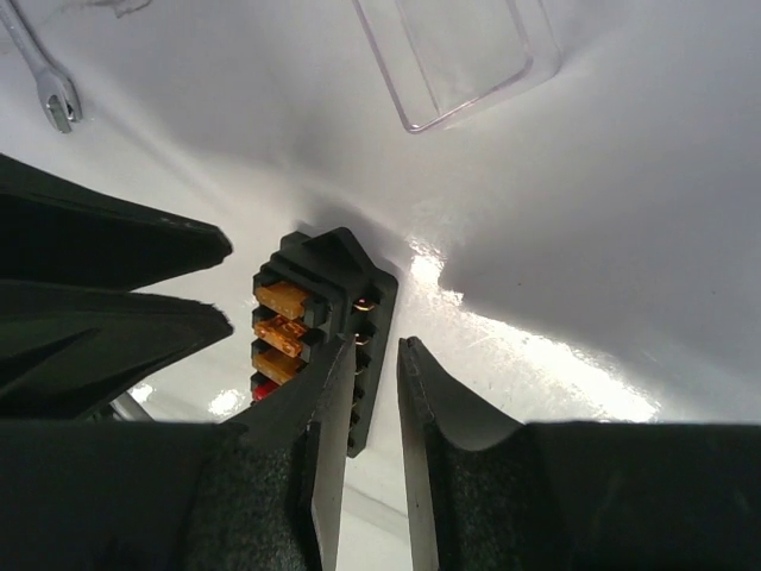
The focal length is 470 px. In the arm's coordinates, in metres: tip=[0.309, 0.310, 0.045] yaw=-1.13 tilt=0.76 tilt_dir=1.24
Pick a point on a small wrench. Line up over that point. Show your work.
Small wrench: at (56, 92)
Where the gripper would land: (418, 310)
Offset right in the image: about -0.228 m
Offset up in the image: about 0.080 m
Image right, in the arm's axes = (cos(yaw), sin(yaw)) = (cos(-1.13), sin(-1.13)) = (0.427, -0.904)
Image up, in the arm's axes = (-sin(yaw), cos(yaw)) = (0.904, 0.427)
Move = offset right * image right + offset up * image up = -0.228 * (0.427, -0.904) + 0.080 * (0.904, 0.427) = (-0.025, 0.240) m
Target = tip + move = (0.309, 0.310) + (-0.025, 0.240) = (0.284, 0.550) m
Length of the move = sqrt((-0.025)^2 + 0.240^2) = 0.241 m
Lined up to begin with (within 0.02 m)? 0.241 >= 0.02, so no
